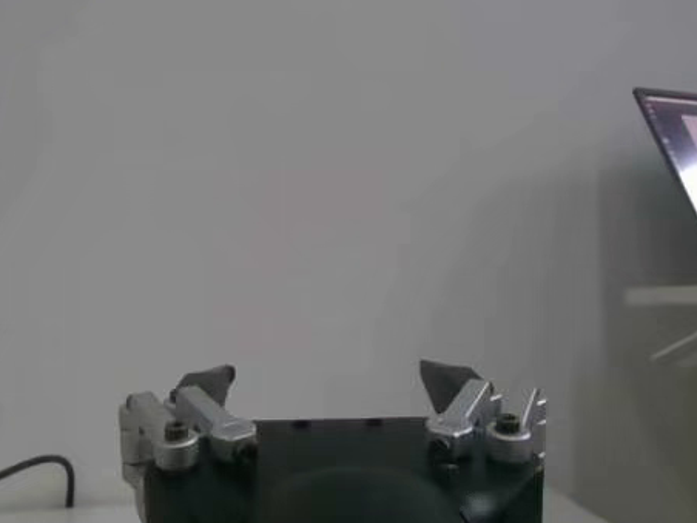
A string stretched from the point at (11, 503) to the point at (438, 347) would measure 48.8 cm.
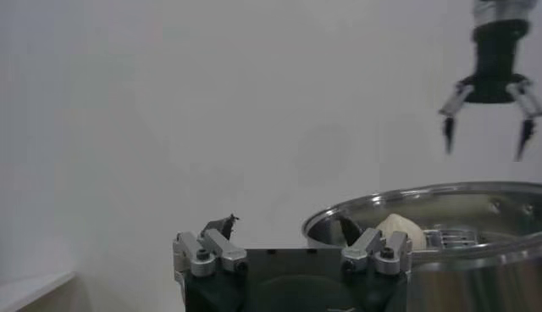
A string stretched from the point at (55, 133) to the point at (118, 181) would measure 17.1 cm.
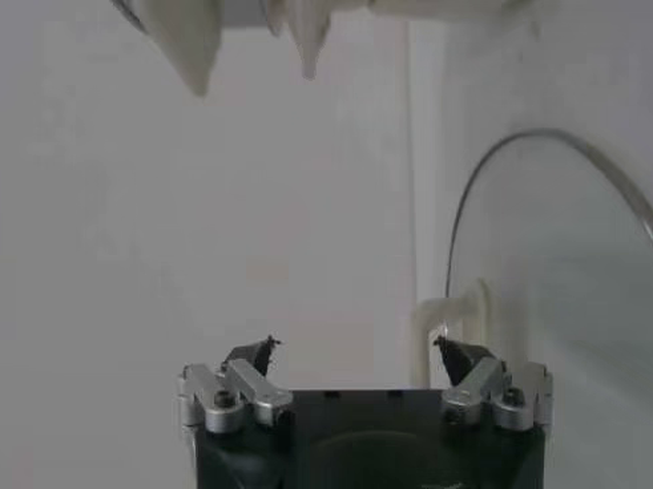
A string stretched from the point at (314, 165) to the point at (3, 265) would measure 37.5 cm.
